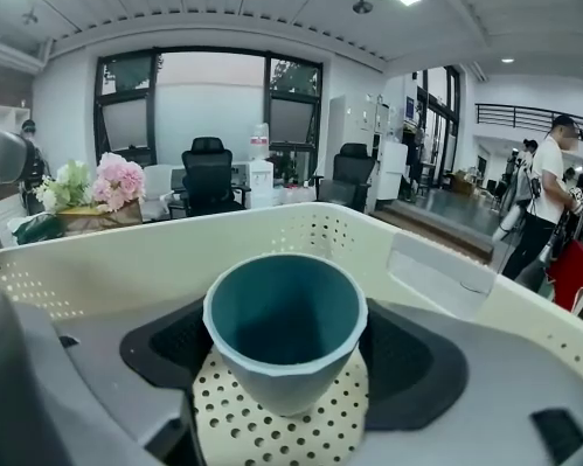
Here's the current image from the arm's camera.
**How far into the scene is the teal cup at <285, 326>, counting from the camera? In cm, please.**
Roughly 11 cm

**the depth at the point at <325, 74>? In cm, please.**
Roughly 219 cm

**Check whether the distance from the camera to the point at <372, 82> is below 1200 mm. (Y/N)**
N

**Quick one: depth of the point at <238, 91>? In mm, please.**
Roughly 2038 mm

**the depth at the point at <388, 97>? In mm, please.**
Roughly 2534 mm

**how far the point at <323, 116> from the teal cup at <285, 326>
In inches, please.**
Roughly 123 in

